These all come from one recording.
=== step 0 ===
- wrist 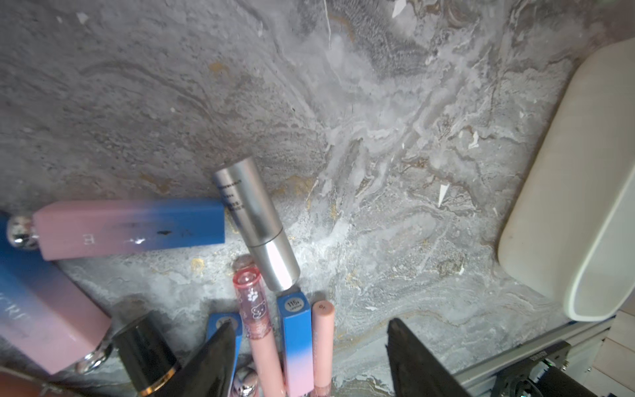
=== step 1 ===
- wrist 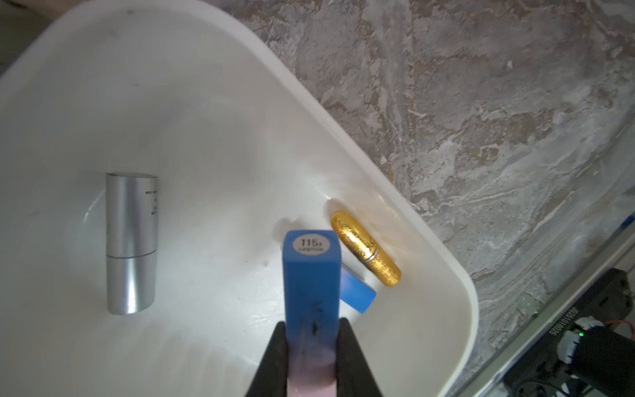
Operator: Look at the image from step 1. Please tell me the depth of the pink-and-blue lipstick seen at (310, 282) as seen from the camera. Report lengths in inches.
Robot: 2.7 inches
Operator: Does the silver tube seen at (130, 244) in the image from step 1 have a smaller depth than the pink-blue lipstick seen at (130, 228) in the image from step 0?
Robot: nope
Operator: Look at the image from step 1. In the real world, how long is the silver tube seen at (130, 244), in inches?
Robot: 3.2 inches
